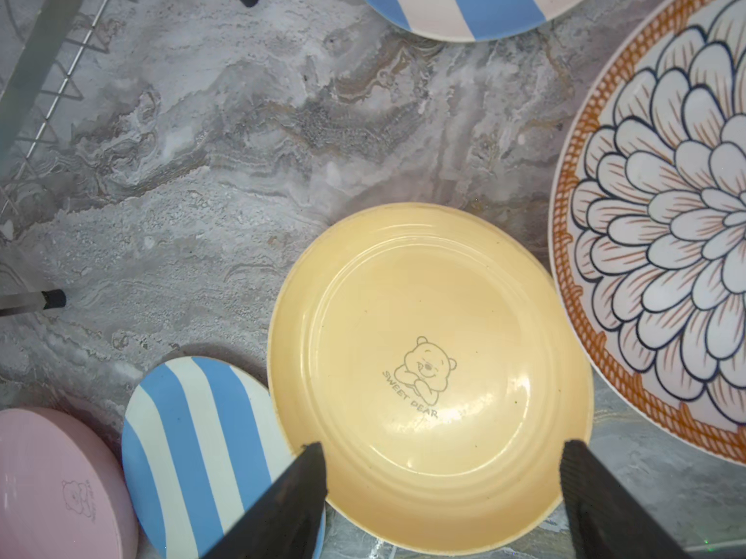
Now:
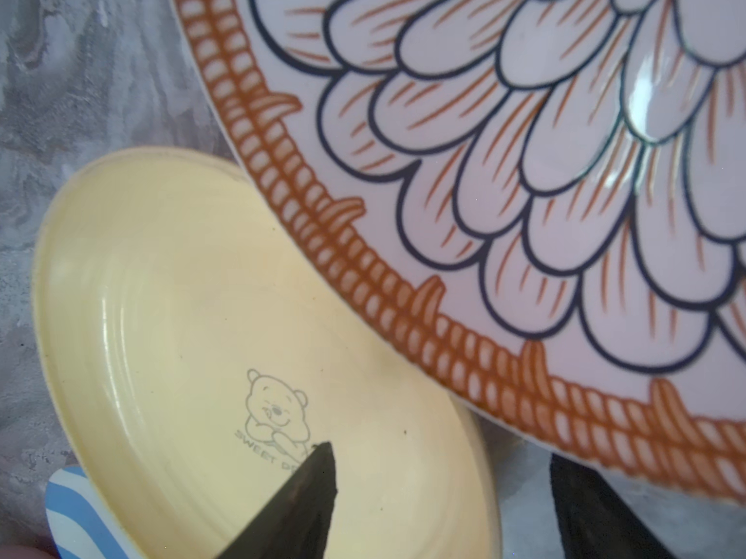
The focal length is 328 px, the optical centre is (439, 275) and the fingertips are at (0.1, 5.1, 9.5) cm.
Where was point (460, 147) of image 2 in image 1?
[620, 277]
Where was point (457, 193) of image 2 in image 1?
[614, 297]
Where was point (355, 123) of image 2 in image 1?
[585, 252]
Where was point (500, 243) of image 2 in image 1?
[626, 325]
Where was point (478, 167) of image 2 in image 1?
[624, 288]
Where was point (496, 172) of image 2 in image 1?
[631, 294]
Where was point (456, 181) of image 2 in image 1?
[614, 291]
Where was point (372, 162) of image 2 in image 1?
[587, 271]
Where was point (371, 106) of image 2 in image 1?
[592, 246]
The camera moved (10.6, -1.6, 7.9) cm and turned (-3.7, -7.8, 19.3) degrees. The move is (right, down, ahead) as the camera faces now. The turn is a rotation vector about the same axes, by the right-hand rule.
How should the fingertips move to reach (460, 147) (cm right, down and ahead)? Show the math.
Match in image 1: (620, 277)
Lens distortion: small
Without the rotation = (620, 277) rotated by (3.7, 7.8, -19.3) degrees = (670, 181)
Parallax in x = 670 - 460 = 210 px
Pixels from centre = 670 - 439 = 231 px
Depth = (focal length · move right - pixels from centre · move ahead) / parallax = (328 · 10.6 - 231 · 7.9) / 210 = (3476.8 - 1824.9) / 210 = 1651.9 / 210 = 7.9 cm
Right of the camera ≈ 0.5 cm
Down from the camera ≈ -2.9 cm
From the fingertips = (right, down, depth) - fingertips = (0.5, -2.9, 7.9) - (0.1, 5.1, 9.5) = (0.4, -8.0, -1.6) cm
Between the fingers? no
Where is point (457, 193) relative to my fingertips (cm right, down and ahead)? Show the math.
Match in image 1: (614, 297)
Lens distortion: small
Without the rotation = (614, 297) rotated by (3.7, 7.8, -19.3) degrees = (670, 205)
Parallax in x = 670 - 457 = 213 px
Pixels from centre = 670 - 439 = 231 px
Depth = (focal length · move right - pixels from centre · move ahead) / parallax = (328 · 10.6 - 231 · 7.9) / 213 = (3476.8 - 1824.9) / 213 = 1651.9 / 213 = 7.8 cm
Right of the camera ≈ 0.4 cm
Down from the camera ≈ -1.8 cm
From the fingertips = (right, down, depth) - fingertips = (0.4, -1.8, 7.8) - (0.1, 5.1, 9.5) = (0.3, -6.9, -1.7) cm
Between the fingers? no
